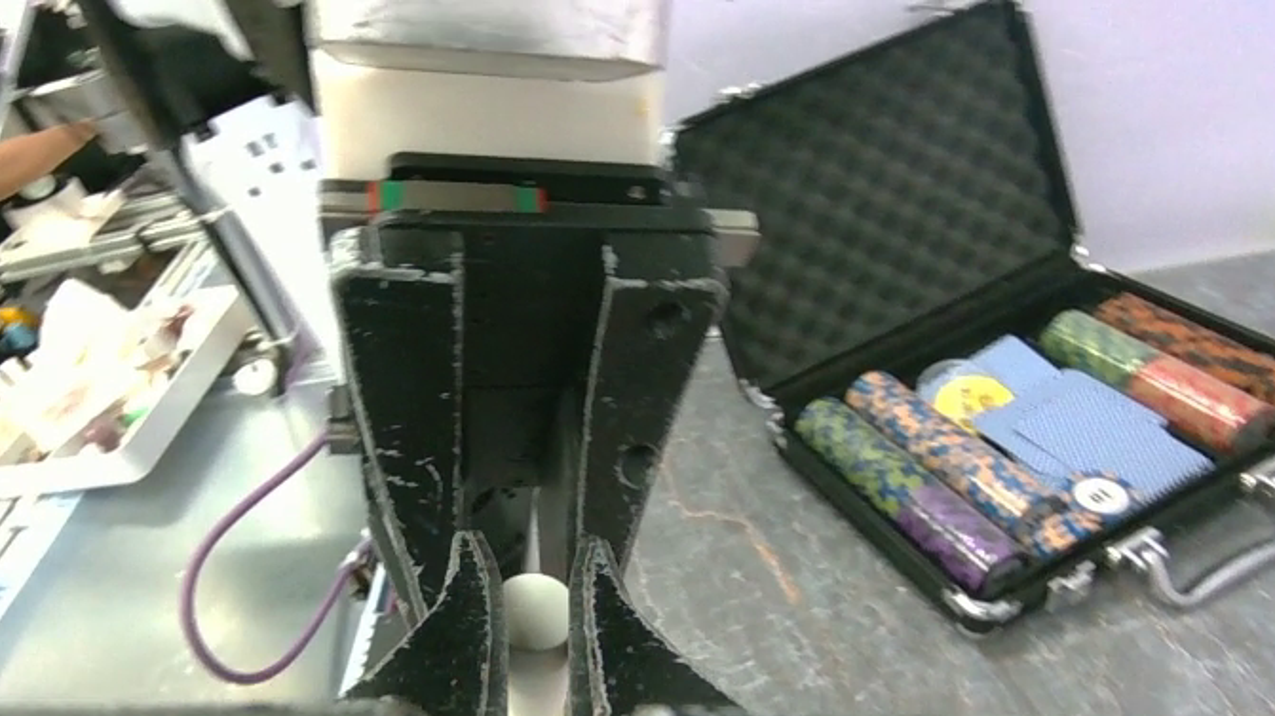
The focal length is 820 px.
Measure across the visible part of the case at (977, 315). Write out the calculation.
Actual size ≈ 41.2 cm
Edge pixels: (766, 88), (1228, 585)
Size in pixels = √((1228 - 766)² + (585 - 88)²) = 679 px
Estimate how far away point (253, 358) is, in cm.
86.9
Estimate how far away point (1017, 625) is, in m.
0.467
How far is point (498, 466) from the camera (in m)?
0.199
